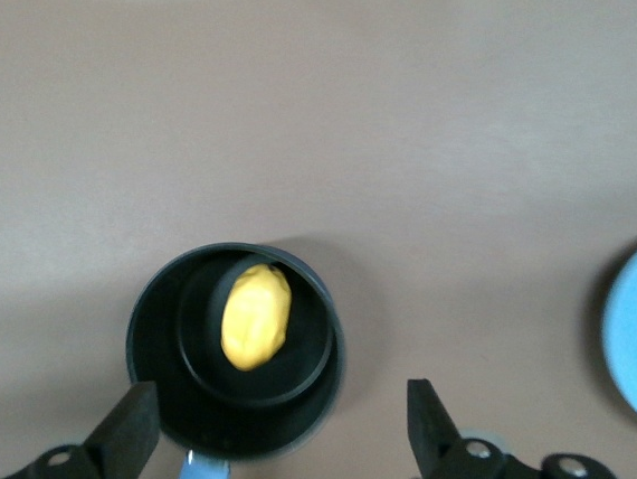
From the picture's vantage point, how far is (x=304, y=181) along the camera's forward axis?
0.41 metres

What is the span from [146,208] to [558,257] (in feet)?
1.28

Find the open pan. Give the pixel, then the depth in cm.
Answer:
[236,351], 36.6 cm

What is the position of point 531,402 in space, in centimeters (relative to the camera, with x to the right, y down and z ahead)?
(19.7, 15.1, 40.4)

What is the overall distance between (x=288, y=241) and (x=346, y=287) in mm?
70

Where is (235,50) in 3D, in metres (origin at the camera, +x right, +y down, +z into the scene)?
(-0.079, -0.180, 0.406)

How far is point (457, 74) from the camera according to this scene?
0.40 metres

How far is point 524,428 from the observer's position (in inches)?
15.98

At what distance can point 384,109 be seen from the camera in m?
0.40

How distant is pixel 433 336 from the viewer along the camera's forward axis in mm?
408

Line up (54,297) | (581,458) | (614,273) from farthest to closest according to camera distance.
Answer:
(54,297), (614,273), (581,458)

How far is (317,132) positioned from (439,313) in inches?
8.04

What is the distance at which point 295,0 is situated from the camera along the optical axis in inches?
15.79

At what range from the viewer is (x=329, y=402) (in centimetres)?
33.4

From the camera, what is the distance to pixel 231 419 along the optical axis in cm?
37.8

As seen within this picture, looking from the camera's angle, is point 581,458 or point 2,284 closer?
point 581,458

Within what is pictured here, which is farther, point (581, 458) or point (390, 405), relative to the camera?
point (390, 405)

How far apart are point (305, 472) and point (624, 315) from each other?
32.5 centimetres
